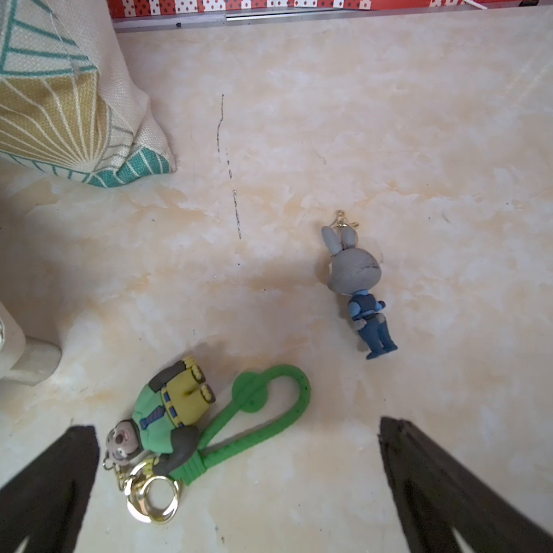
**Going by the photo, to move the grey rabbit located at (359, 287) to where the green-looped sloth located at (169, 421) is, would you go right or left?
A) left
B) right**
A

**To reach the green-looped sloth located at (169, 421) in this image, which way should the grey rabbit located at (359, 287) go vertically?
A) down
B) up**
A

